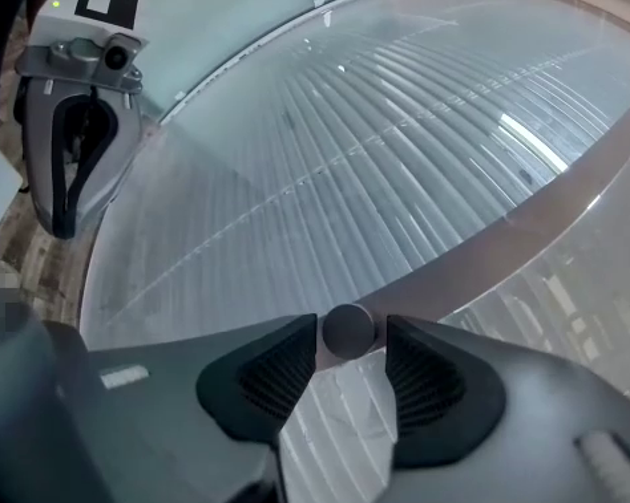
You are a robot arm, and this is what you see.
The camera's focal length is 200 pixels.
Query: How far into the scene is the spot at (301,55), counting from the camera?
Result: Maybe 0.346 metres.
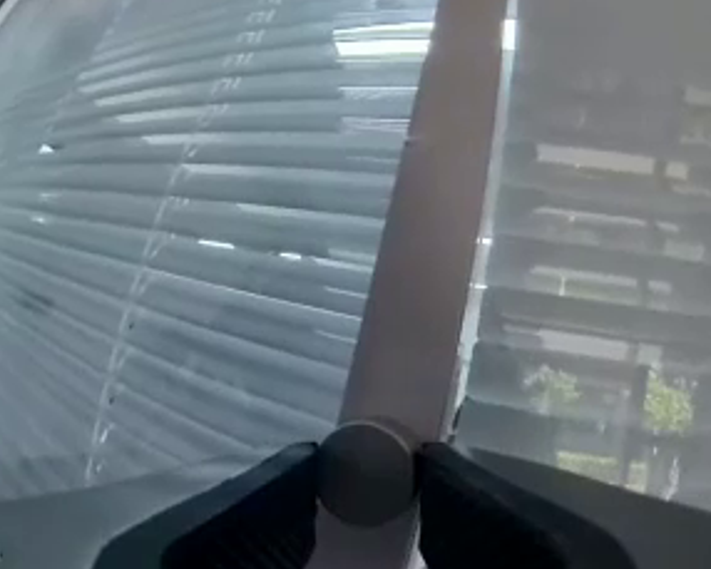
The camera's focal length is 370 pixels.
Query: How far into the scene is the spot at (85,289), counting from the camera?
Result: Maybe 0.216 metres.
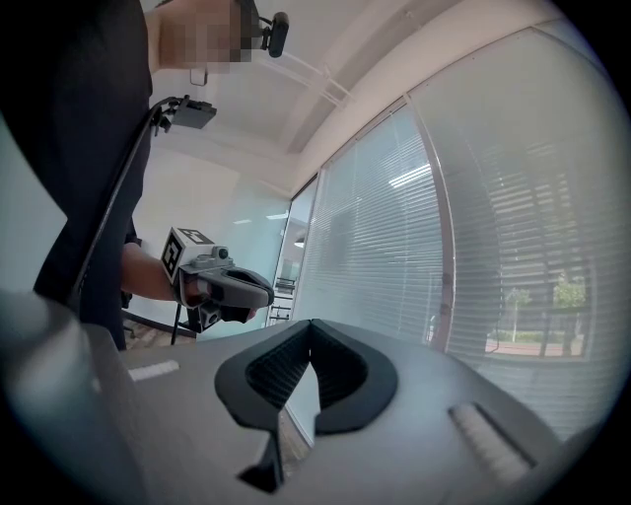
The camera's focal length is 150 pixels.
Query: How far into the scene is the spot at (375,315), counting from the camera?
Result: Maybe 0.564 metres.
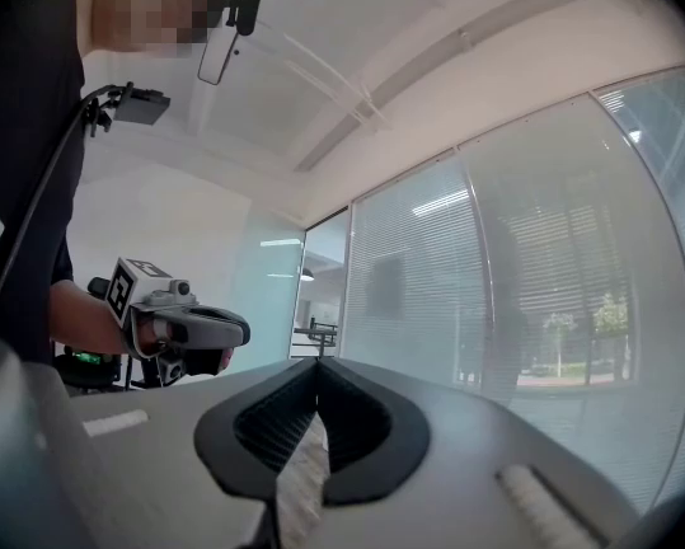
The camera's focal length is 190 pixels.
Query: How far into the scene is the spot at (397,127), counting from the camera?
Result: Maybe 1.504 metres.
